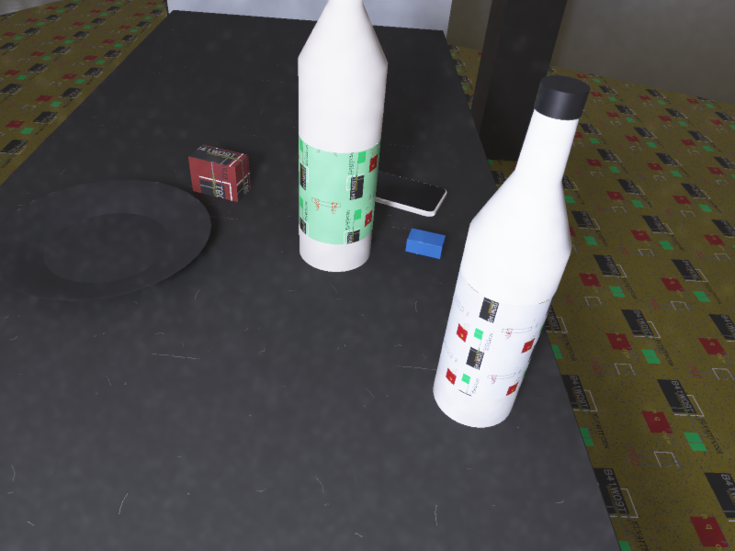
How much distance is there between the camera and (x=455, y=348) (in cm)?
47.2

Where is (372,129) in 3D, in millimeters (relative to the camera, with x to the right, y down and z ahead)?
(5, -147, 568)

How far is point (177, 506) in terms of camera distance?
0.433 metres

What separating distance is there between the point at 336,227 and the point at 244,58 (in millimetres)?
737

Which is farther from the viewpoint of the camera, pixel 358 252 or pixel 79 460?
pixel 358 252

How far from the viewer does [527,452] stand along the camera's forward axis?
49.3 centimetres

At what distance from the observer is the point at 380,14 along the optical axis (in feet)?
4.702

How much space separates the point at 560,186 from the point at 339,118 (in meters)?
0.244

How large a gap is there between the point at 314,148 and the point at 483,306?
25.5 cm

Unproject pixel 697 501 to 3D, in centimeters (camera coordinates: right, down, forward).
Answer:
(79.1, 54.2, 134.8)

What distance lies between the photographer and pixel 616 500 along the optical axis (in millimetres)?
1337

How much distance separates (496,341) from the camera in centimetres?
43.9

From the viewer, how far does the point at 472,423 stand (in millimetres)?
507

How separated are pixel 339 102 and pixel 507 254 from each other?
0.790ft

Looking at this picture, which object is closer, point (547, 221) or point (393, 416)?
point (547, 221)

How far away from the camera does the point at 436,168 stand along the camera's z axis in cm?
88.1

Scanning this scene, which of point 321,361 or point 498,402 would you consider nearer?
point 498,402
